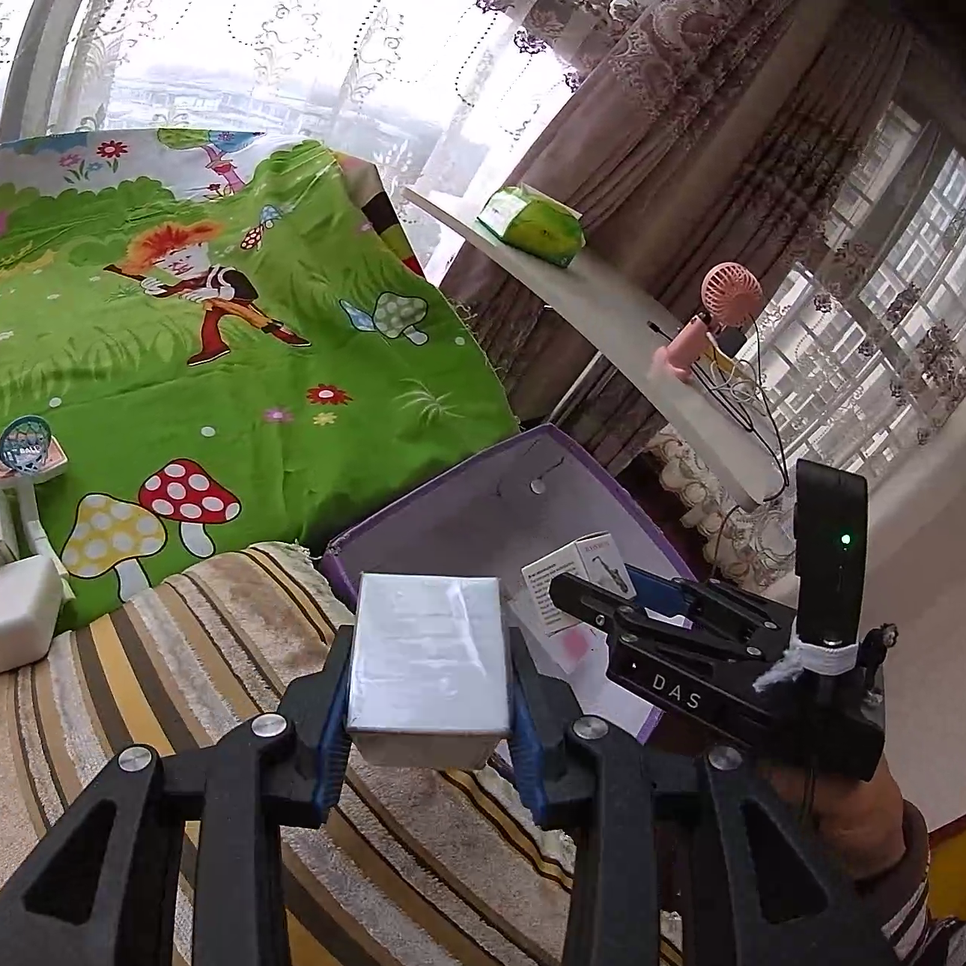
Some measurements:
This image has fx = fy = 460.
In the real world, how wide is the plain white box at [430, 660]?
0.034 m

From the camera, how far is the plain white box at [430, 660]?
0.097 m

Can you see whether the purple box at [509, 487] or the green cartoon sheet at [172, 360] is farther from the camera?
the purple box

